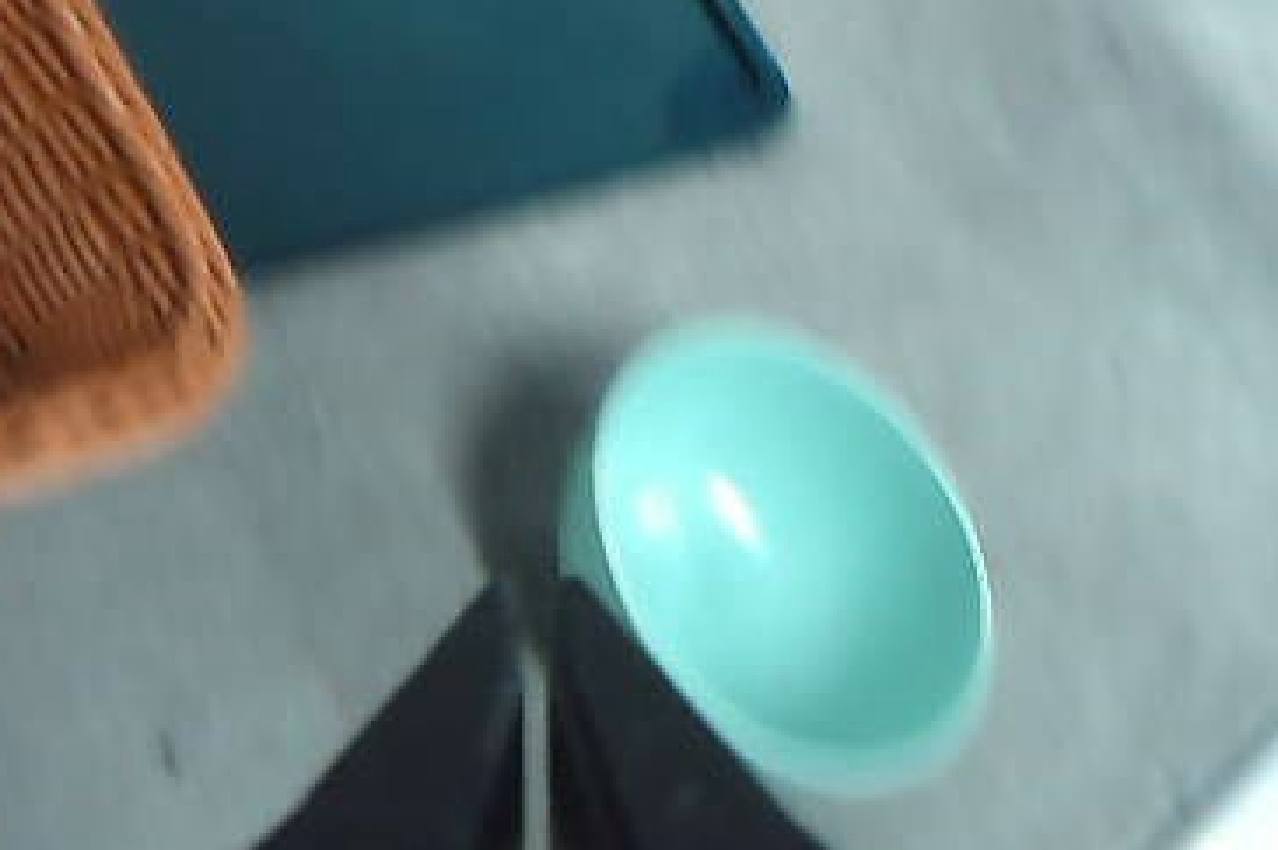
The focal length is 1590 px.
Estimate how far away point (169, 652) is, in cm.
36.2
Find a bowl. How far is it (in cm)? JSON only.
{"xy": [765, 515], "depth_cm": 46.4}
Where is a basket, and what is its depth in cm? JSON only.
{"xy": [1, 299], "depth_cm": 37.0}
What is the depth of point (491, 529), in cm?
42.4
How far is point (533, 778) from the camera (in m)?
0.39
